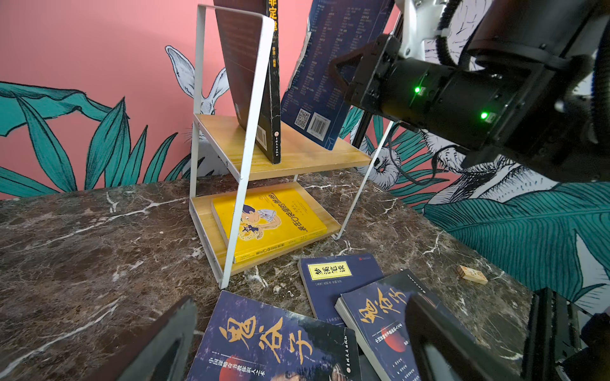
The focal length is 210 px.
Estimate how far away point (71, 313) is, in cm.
27.8
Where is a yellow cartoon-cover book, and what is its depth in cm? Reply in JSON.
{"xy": [280, 221], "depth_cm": 45.0}
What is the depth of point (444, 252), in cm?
60.9
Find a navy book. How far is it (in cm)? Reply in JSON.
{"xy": [261, 342], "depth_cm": 28.5}
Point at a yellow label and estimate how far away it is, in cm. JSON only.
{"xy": [335, 269], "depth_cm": 43.9}
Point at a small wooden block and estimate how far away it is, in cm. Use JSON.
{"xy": [471, 274], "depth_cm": 53.7}
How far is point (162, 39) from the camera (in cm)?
42.3
